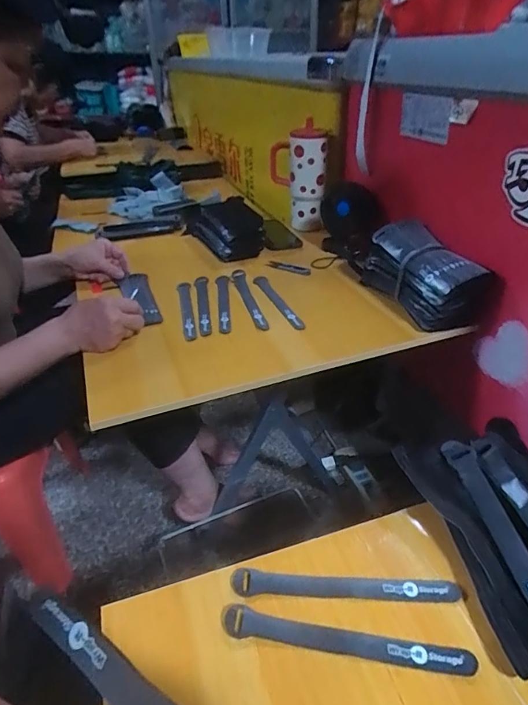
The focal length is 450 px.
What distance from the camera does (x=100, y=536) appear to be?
109.6 centimetres

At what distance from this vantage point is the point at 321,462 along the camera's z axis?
108.4 centimetres

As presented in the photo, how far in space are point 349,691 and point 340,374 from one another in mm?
953

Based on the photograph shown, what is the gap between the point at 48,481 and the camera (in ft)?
4.25

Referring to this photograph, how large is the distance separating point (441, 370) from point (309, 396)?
1.219ft

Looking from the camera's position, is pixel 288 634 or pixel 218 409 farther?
pixel 218 409

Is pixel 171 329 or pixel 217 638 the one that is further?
pixel 171 329

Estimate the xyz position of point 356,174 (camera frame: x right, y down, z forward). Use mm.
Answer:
(232, -446, 1123)

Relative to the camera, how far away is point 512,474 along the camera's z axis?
44.8 cm

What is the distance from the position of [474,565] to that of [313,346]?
0.40 meters

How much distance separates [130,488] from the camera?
1.20 metres

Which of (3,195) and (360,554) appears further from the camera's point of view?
(3,195)

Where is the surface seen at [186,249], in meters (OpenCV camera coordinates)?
(-0.206, -0.275, 1.195)

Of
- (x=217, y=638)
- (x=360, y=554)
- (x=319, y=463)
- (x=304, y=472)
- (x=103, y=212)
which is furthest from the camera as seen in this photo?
(x=103, y=212)

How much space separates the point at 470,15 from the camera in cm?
112.8

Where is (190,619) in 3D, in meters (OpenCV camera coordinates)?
(-0.064, 0.232, 0.390)

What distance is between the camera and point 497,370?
762 mm

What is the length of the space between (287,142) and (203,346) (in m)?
0.84

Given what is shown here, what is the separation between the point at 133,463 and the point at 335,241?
802mm

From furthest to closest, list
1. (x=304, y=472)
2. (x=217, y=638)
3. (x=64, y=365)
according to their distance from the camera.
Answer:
(x=304, y=472)
(x=64, y=365)
(x=217, y=638)

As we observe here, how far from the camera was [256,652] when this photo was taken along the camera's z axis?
1.213 ft

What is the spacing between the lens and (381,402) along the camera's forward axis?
130.8 centimetres

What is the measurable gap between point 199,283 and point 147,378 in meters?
0.34
